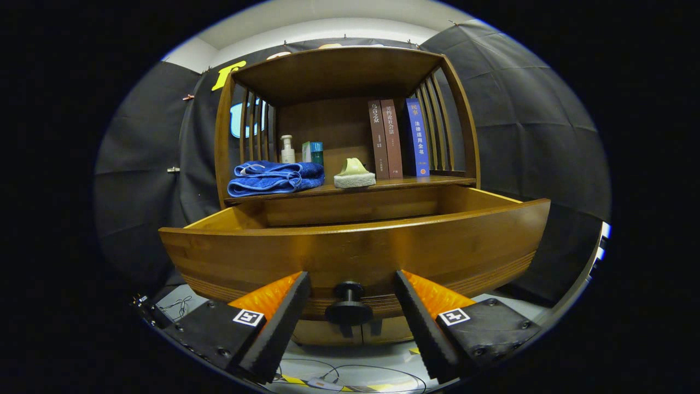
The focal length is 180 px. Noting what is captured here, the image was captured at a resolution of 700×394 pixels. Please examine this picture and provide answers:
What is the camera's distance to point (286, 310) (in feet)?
0.259

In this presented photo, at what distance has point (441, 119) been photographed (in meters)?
0.405

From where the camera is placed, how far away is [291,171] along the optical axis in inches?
12.49

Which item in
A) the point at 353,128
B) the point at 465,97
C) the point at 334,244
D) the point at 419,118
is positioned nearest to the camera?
the point at 334,244

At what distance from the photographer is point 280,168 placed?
32.1 centimetres

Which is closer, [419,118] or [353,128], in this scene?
[419,118]

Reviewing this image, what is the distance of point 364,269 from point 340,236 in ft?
0.132

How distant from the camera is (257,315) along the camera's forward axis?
62 millimetres

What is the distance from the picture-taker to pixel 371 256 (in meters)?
0.138

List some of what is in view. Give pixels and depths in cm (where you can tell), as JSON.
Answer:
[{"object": "curved brown wooden drawer", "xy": [355, 249], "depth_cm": 13.6}, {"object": "countertop shelf", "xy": [350, 189], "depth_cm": 29.3}, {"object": "round black knob", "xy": [349, 306]}]

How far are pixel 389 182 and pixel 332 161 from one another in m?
0.338

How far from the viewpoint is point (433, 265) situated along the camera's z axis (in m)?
0.142

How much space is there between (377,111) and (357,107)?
0.190m

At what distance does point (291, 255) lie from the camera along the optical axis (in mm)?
137

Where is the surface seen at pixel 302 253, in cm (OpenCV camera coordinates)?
(-4.2, 4.5, 13.6)

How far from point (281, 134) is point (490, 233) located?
2.275ft

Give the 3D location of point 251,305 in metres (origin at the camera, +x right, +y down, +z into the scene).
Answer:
(-0.062, 0.070, 0.078)

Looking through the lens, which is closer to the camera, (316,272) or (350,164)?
(316,272)
